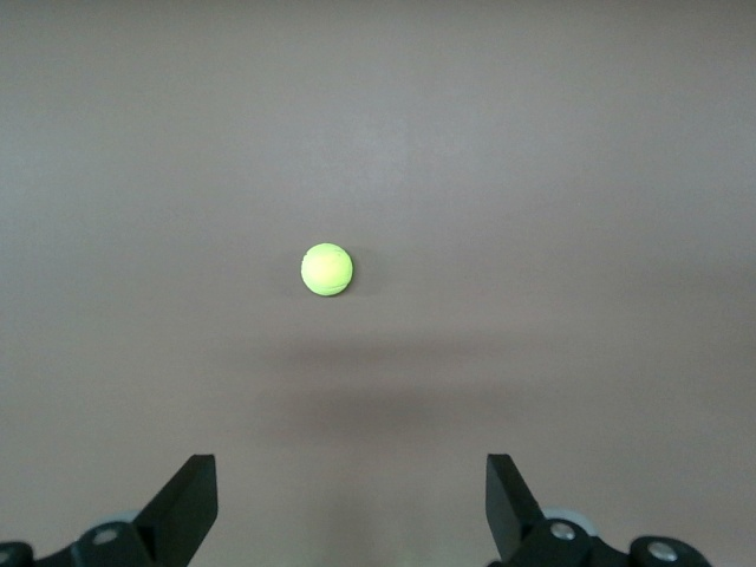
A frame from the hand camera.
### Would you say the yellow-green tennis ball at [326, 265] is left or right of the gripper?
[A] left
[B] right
A

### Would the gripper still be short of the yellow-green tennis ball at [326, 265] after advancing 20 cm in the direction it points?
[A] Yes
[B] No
A

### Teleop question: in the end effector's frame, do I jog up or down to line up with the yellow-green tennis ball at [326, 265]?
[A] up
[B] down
A

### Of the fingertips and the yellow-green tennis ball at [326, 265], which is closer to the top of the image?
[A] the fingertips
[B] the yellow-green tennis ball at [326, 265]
B

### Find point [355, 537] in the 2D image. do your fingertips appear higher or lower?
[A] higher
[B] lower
A

